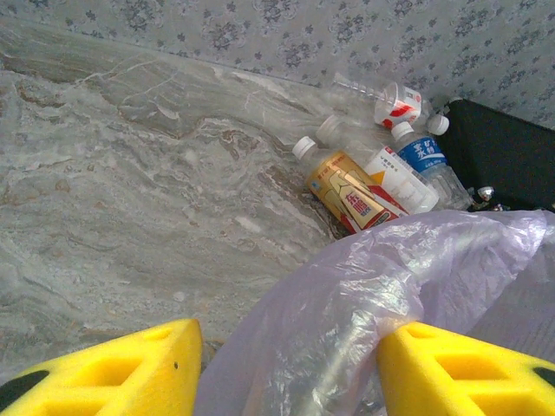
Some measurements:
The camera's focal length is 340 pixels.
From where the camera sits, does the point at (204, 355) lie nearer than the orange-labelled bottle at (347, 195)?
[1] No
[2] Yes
[2] Yes

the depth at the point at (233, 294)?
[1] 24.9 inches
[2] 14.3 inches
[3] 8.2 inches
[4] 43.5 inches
[2] 14.3 inches

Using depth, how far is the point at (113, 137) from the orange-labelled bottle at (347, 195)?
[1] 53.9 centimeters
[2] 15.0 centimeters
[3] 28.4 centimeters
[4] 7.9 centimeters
[3] 28.4 centimeters

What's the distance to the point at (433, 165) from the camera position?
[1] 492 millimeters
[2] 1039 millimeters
[1] 492 millimeters

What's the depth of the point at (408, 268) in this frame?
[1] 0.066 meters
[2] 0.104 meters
[2] 0.104 meters

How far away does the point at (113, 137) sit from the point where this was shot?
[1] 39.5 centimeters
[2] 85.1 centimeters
[1] 39.5 centimeters

